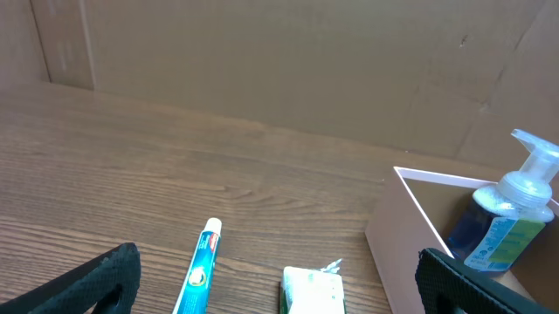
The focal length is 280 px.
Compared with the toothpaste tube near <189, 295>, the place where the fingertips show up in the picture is higher.
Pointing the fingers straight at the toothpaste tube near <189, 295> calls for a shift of 7.7 cm left and 13.8 cm down.
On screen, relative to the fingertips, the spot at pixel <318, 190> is higher.
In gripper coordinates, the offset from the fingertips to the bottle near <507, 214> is 23.3 cm right, 10.6 cm down and 16.3 cm forward.
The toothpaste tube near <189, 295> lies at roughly 24.0 cm from the camera.
